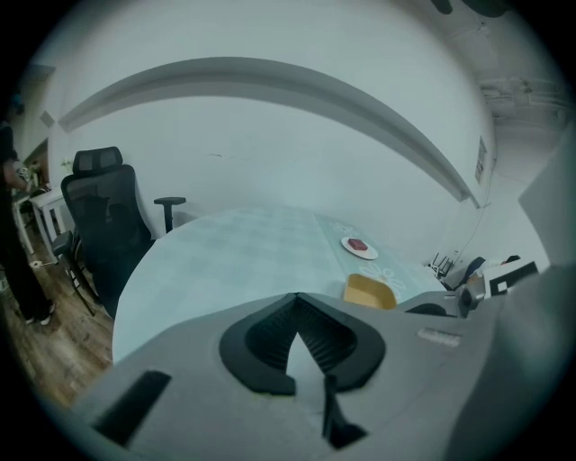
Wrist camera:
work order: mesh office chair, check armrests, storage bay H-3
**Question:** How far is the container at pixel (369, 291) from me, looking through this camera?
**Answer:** 27.6 centimeters

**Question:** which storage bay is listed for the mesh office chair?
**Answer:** the chair is listed under storage bay H-3.

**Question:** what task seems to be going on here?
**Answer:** some kind of tabletop handling, maybe with food

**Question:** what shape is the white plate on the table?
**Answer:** the white plate is round.

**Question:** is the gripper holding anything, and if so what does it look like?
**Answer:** it seems to have a pale, pointed, blade-like piece between its dark jaws.

